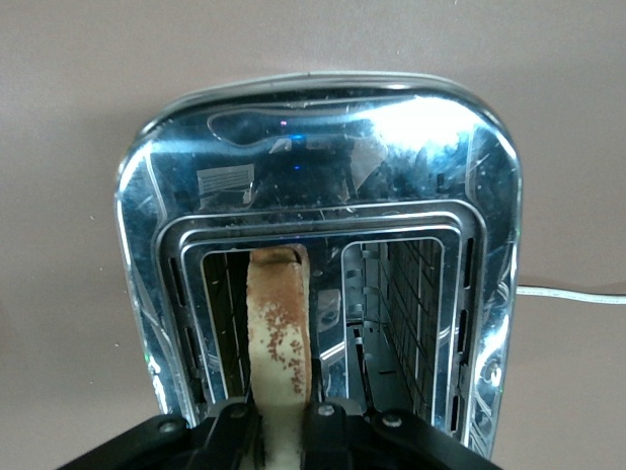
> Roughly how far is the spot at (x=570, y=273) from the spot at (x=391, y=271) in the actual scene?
190 mm
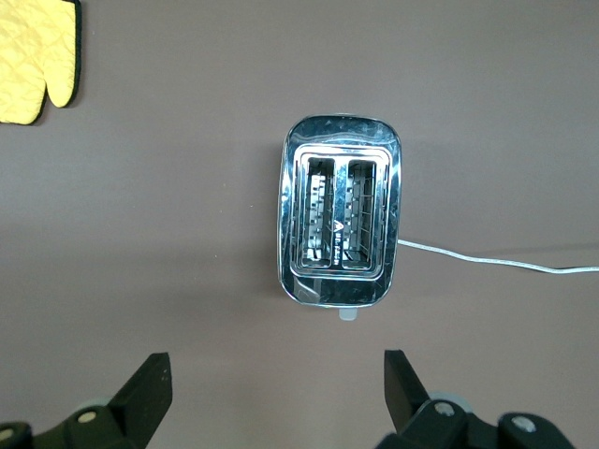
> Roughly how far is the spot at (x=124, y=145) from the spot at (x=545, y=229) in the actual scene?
761 mm
